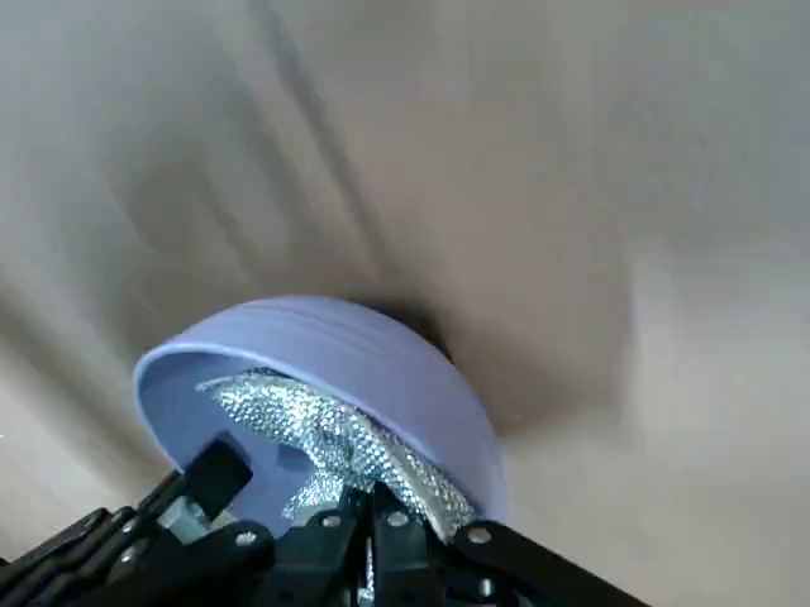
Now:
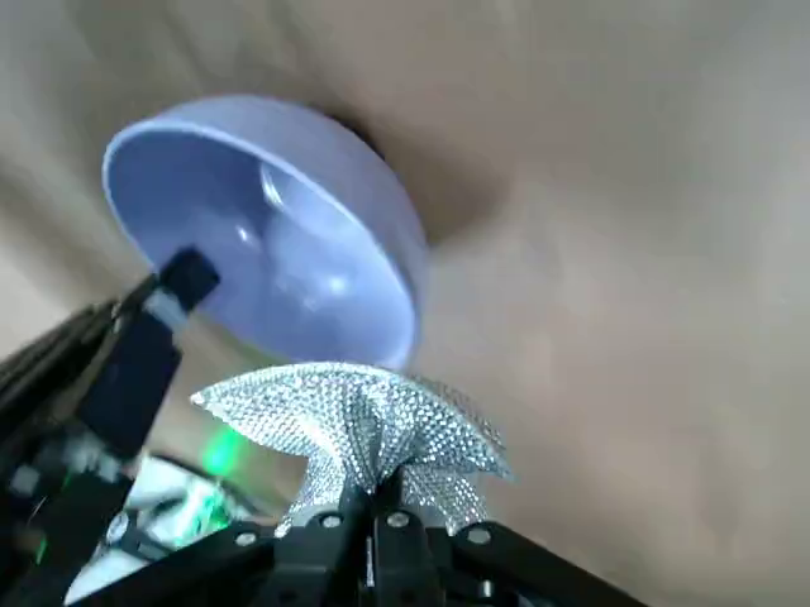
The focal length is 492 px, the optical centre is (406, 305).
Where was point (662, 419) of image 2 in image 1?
out of view
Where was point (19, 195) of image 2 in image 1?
[63, 366]
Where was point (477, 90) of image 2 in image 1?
[563, 283]
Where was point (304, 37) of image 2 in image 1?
[364, 231]
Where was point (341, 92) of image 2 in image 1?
[402, 283]
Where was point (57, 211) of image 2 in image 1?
[97, 382]
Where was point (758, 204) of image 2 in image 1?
out of view
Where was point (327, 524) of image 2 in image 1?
on the gripper
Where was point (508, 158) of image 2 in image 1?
[599, 352]
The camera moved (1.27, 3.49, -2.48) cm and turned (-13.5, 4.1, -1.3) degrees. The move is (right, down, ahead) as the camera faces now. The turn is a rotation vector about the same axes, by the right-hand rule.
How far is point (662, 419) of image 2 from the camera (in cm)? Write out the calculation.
Same point in image 1: out of view, so can't triangulate
Estimated depth ≈ 28.5 cm
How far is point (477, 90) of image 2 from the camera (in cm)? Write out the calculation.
Same point in image 1: (563, 283)
Lens distortion: small
Without the rotation = (563, 283) rotated by (13.5, -4.1, 1.3) degrees = (532, 168)
Shift in y = 168 − 90 = 78 px
Pixels from centre = 168 − 305 = -137 px
Depth = (focal length × move down − pixels from centre × move ahead) ÷ shift = (492 × 3.49 − (-137) × (-2.48)) ÷ 78 = (1717.08 − 339.76) ÷ 78 = 1377.32 ÷ 78 = 17.7 cm
